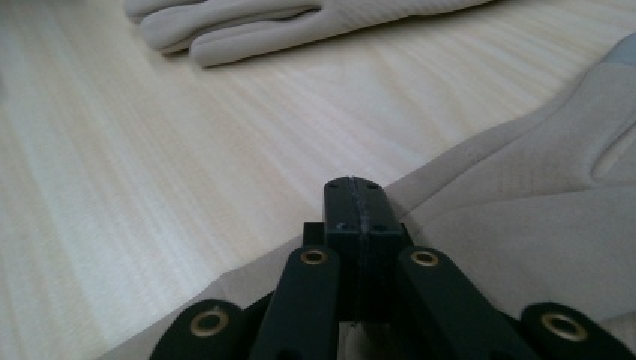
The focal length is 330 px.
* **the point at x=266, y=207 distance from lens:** 12.2 centimetres
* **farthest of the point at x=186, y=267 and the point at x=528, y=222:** the point at x=186, y=267
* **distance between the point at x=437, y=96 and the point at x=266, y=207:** 8.4 centimetres
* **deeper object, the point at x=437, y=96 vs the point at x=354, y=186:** the point at x=437, y=96
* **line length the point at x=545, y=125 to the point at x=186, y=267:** 13.1 centimetres
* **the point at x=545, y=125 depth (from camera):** 10.7 centimetres
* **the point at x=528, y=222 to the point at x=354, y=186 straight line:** 5.1 centimetres
